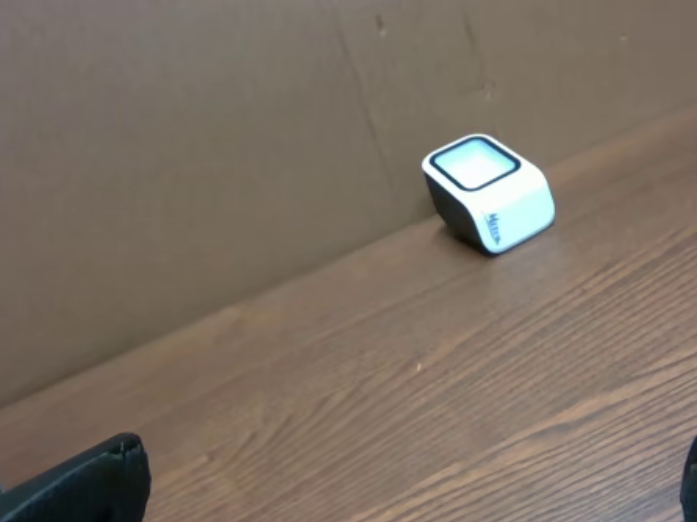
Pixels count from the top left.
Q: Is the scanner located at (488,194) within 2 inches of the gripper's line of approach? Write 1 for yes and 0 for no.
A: 0
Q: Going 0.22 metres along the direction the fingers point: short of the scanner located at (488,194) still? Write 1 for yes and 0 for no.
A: 1
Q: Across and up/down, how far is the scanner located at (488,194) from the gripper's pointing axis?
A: 3.1 inches right, then 2.7 inches down
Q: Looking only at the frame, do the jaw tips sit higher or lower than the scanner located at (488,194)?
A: lower
